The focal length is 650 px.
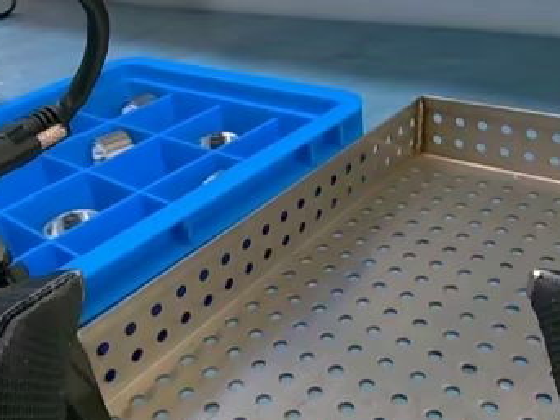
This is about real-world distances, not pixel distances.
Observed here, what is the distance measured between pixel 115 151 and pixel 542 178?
260mm

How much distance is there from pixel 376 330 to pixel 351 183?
11.3 cm

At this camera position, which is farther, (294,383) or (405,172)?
(405,172)

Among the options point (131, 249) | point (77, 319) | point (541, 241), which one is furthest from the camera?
point (541, 241)

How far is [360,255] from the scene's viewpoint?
1.100 ft

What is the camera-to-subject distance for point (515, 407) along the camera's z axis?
24.2 centimetres

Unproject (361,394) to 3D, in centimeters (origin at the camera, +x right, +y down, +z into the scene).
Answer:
(3.1, 7.2, 25.2)

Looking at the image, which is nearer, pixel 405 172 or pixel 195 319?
pixel 195 319

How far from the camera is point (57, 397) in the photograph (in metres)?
0.084

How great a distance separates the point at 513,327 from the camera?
0.279 m

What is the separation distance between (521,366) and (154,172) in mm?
241

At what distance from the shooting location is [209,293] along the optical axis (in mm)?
294

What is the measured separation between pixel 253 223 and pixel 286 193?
0.087ft

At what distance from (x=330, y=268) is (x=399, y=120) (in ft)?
0.403

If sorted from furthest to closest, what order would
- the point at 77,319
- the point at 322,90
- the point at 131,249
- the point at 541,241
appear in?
the point at 322,90 > the point at 541,241 > the point at 131,249 > the point at 77,319

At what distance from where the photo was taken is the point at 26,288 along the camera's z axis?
0.085m

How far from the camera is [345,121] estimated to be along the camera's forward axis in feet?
1.179

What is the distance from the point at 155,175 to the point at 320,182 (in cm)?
11.4

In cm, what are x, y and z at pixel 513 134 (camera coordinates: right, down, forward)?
(13.8, -4.4, 39.7)

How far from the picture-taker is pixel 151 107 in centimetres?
46.5

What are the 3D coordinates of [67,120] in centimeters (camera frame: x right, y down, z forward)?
(-6.5, -2.7, 19.0)

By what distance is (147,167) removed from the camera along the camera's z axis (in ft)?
1.312
